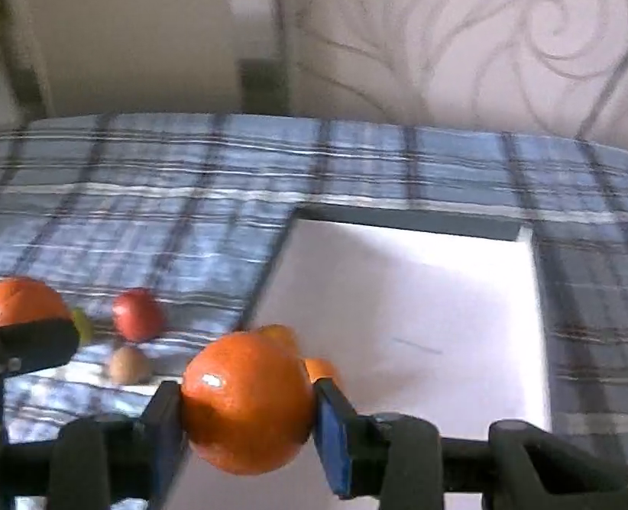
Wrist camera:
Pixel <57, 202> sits 50.3 centimetres from the camera.
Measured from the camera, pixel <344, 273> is 40.1 centimetres away.
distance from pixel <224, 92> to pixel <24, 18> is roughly 29.2 centimetres
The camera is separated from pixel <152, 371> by 33.7 centimetres.
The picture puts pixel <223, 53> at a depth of 63.6 centimetres.
